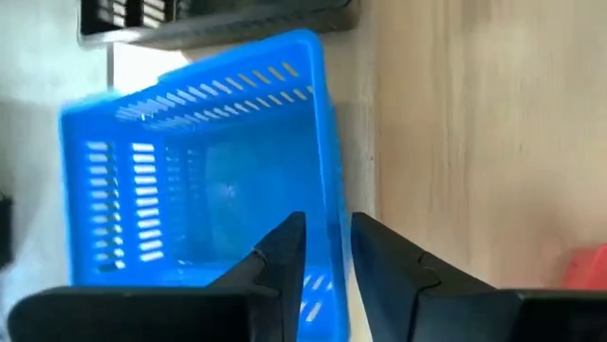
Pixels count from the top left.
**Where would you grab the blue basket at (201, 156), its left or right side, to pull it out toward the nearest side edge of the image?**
left

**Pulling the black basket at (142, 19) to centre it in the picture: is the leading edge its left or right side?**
right

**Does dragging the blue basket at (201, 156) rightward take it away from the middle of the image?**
no

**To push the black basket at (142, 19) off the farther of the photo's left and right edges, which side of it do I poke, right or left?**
left

